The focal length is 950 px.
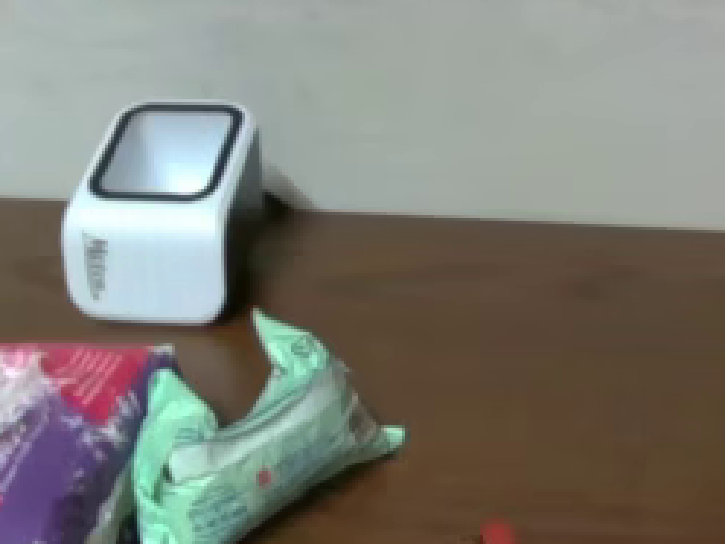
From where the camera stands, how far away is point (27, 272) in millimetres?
568

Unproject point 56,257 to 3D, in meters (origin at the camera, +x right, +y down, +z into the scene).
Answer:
(-0.187, -0.008, 0.584)

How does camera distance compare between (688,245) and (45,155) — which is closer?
(688,245)

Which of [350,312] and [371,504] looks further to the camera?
[350,312]

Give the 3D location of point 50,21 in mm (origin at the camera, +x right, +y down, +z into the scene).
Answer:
(-195, -156, 611)

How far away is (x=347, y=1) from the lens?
566 millimetres

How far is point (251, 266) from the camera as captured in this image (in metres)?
0.559

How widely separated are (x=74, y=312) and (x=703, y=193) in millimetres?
374

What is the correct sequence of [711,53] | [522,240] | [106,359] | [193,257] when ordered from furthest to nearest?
[522,240] → [711,53] → [193,257] → [106,359]

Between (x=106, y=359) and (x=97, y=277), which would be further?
(x=97, y=277)

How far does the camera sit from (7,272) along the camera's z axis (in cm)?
56.9

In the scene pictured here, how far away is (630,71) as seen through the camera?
55.0 cm

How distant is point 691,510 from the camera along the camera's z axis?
353 millimetres

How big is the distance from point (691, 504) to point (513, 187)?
0.917 ft

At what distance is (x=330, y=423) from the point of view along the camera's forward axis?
35.2cm

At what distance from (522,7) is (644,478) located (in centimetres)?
29.1

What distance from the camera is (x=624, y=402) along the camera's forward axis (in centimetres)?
42.0

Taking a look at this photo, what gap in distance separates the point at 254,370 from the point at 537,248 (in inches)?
7.90

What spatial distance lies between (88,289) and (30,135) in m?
0.200

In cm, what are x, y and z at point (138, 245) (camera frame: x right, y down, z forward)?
(-11.3, -1.2, 48.2)

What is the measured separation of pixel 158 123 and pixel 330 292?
13.4 centimetres

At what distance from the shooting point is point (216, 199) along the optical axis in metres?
0.482

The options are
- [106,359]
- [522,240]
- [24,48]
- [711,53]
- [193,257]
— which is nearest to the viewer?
[106,359]
